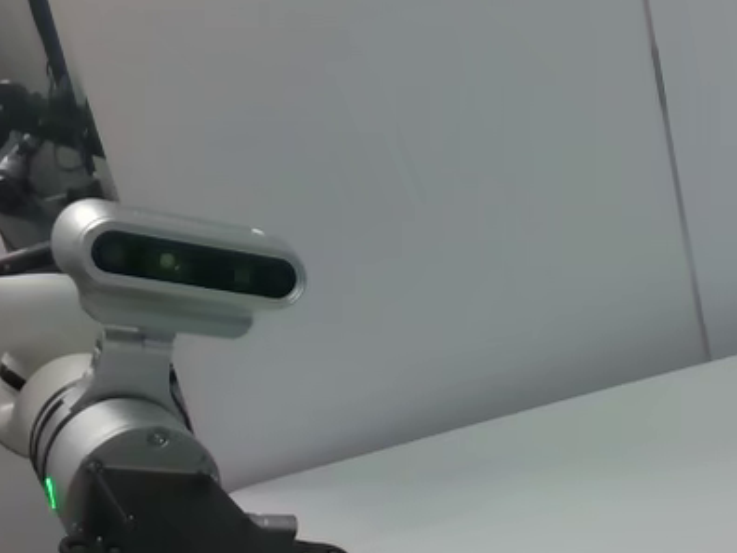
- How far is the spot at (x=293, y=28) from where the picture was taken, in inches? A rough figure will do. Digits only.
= 34
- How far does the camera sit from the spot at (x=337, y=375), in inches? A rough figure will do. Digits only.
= 37
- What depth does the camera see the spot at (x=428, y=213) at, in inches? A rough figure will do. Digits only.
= 36
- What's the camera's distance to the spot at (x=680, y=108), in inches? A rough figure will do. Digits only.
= 35
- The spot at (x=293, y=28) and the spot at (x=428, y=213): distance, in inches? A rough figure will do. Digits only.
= 7
